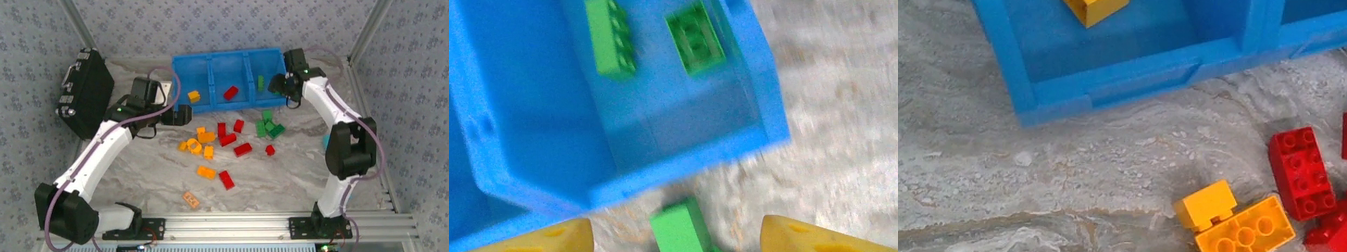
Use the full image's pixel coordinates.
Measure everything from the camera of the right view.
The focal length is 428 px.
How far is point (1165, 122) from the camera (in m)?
0.31
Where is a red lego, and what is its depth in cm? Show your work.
Pixel: (1301, 172)
Opposite edges: (1285, 131), (1315, 218)
Size in pixels = √((1315 - 1285)² + (218 - 131)²) = 92 px
True size ≈ 6.5 cm
Distance from the camera = focal length × true size / size in pixels = 428 × 6.5 / 92 = 30.2 cm
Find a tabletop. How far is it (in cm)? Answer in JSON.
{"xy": [960, 182], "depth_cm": 26.7}
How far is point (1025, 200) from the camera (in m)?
0.27
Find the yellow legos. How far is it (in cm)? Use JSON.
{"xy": [1236, 236], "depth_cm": 27.9}
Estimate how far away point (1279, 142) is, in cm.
30.5
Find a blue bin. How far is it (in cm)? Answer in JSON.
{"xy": [1123, 84], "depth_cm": 25.4}
